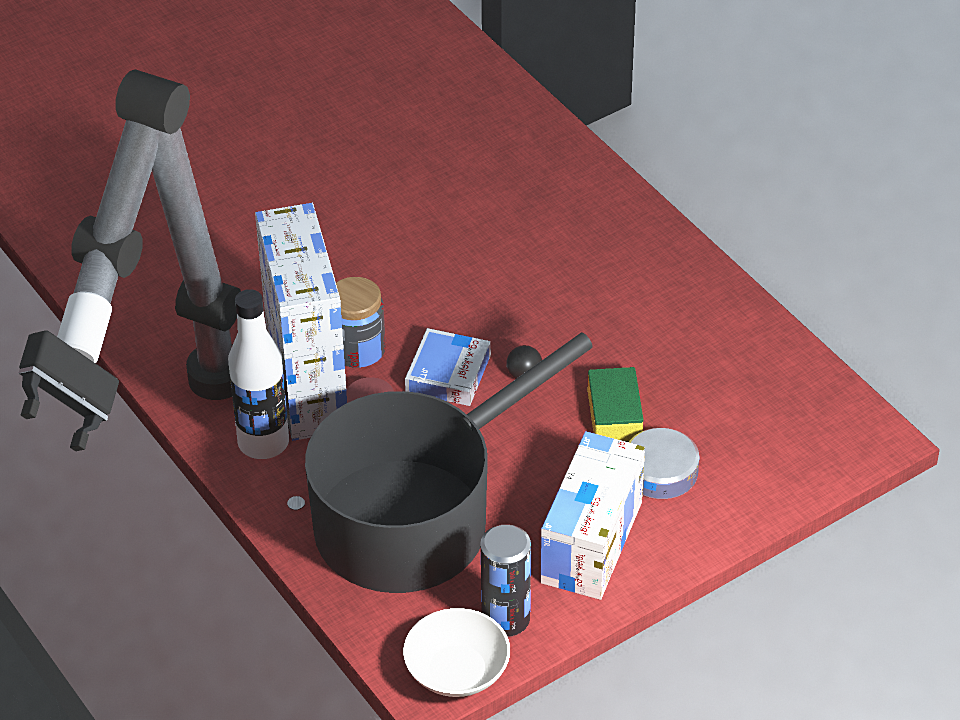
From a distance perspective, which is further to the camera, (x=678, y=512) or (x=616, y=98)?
(x=616, y=98)

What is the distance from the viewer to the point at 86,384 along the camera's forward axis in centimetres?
271.8

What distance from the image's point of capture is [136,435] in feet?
13.384

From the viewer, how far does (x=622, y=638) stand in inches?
110.23

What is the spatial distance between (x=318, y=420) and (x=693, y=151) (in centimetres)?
173.1

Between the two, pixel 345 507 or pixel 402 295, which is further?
pixel 402 295

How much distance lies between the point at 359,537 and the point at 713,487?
1.413ft

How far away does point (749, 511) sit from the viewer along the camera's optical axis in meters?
2.897

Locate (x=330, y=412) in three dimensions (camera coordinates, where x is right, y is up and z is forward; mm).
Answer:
(-173, -61, 2957)

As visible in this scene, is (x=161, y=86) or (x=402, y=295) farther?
(x=402, y=295)

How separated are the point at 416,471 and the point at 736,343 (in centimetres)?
43.3

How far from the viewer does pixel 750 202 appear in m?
4.445

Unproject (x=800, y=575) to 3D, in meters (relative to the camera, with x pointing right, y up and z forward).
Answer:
(0.484, -0.326, 3.870)

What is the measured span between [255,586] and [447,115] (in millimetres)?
876

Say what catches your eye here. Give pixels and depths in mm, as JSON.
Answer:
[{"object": "jar", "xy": [361, 321], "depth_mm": 3000}, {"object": "can", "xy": [667, 462], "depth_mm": 2902}]

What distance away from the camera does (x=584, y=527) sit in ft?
9.048

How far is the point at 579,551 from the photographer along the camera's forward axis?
276.4cm

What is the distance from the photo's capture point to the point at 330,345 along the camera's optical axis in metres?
2.879
